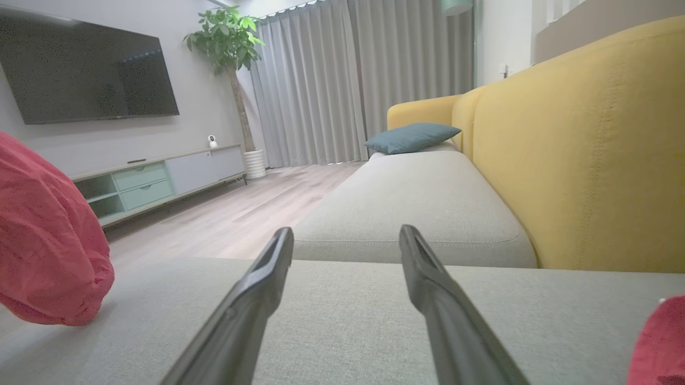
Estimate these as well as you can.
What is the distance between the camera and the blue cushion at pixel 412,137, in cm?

159

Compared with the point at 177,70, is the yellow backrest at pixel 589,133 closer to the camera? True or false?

true

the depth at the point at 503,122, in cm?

79

